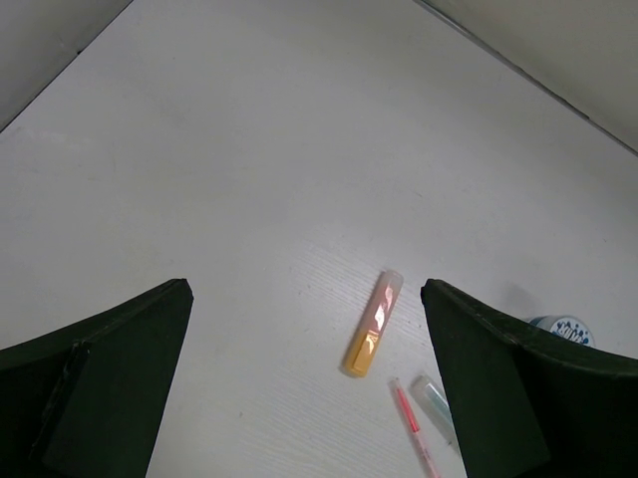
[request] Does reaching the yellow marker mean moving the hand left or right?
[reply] Right
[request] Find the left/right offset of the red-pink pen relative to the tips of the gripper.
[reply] Right 9.7 centimeters
